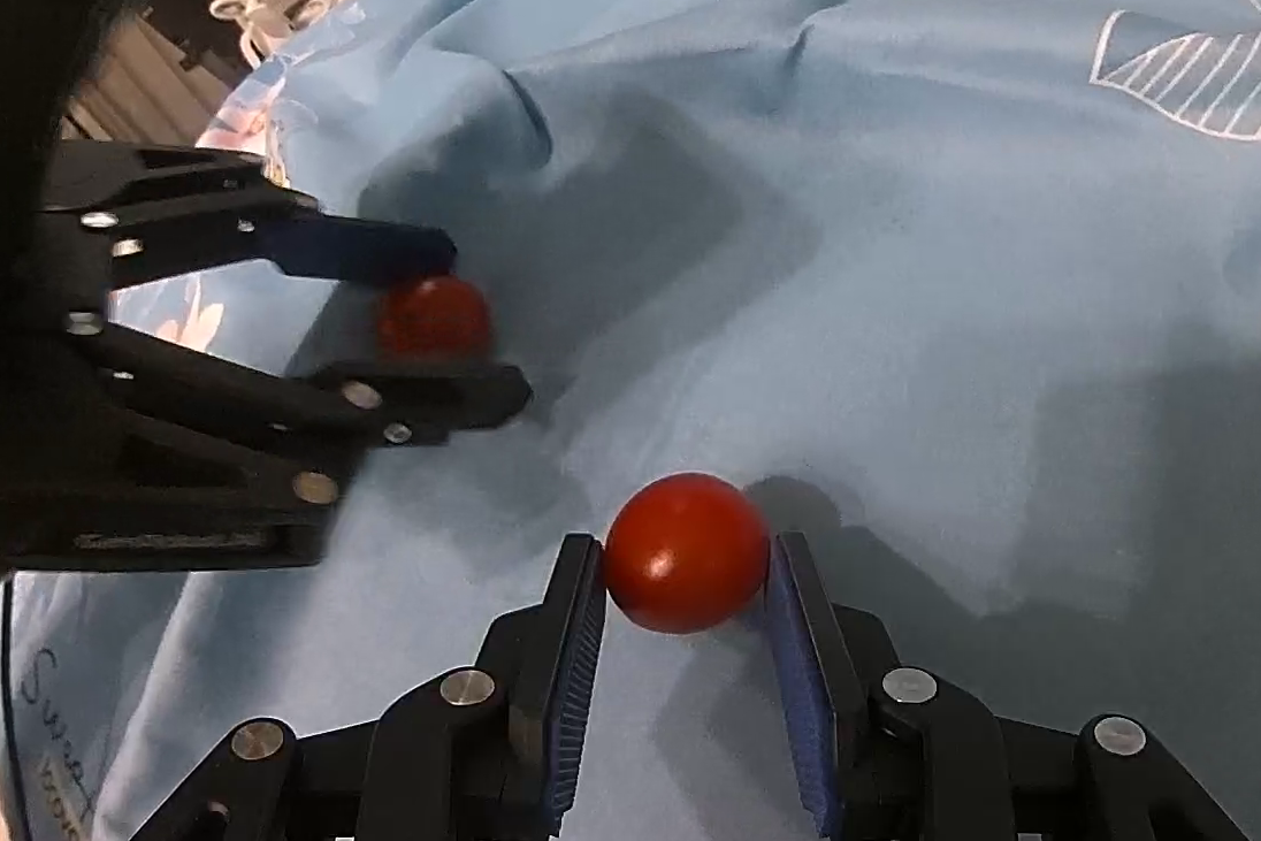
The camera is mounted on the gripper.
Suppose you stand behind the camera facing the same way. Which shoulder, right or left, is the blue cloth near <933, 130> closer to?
right

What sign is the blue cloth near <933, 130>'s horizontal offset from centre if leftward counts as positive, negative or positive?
negative

